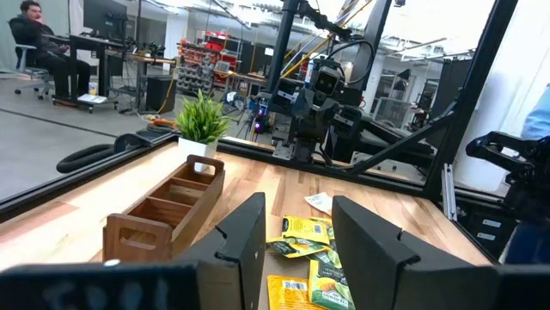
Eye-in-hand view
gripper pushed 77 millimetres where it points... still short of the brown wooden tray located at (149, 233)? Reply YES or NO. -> YES
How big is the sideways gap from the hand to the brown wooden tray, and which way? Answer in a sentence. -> The lateral shift required before the jaws line up with the brown wooden tray is 156 millimetres to the left.
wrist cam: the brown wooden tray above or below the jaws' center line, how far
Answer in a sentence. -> Looking through the wrist camera, the vertical separation between the gripper's forward line and the brown wooden tray is 133 millimetres down.
